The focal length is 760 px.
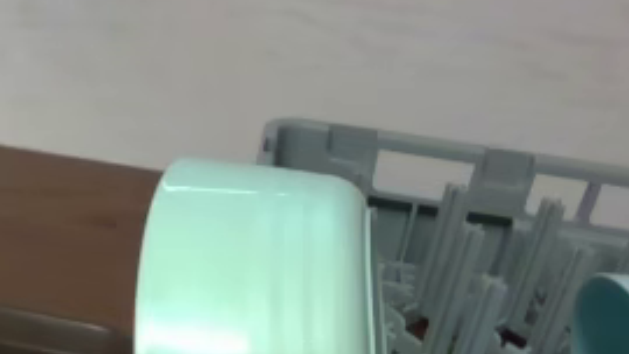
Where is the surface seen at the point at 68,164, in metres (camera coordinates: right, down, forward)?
(-0.197, -0.011, 0.588)

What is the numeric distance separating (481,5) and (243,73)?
0.170 m

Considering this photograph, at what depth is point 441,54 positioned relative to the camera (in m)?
0.572

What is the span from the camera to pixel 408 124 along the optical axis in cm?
59.1

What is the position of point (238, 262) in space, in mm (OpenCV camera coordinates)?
(-16, 17, 154)

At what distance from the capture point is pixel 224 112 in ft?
1.936

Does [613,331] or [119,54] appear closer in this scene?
[613,331]

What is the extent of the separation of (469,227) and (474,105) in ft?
0.471

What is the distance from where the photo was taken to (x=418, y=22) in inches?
22.24

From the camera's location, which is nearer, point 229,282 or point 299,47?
point 229,282

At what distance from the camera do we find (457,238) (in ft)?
1.542

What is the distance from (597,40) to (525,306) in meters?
0.209

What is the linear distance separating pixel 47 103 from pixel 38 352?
0.916ft

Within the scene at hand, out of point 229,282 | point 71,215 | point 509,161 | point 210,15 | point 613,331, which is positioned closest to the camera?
point 229,282

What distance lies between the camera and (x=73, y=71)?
58.0cm

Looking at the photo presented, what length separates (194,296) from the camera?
148mm

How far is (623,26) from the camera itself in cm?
56.4

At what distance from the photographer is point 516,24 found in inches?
22.20

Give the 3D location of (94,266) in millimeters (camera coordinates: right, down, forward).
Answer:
(-138, 56, 459)

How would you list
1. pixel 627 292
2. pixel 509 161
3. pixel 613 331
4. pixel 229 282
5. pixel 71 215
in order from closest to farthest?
pixel 229 282, pixel 627 292, pixel 613 331, pixel 509 161, pixel 71 215

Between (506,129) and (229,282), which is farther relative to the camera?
(506,129)

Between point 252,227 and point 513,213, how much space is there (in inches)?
13.50

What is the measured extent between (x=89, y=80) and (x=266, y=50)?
0.140 m
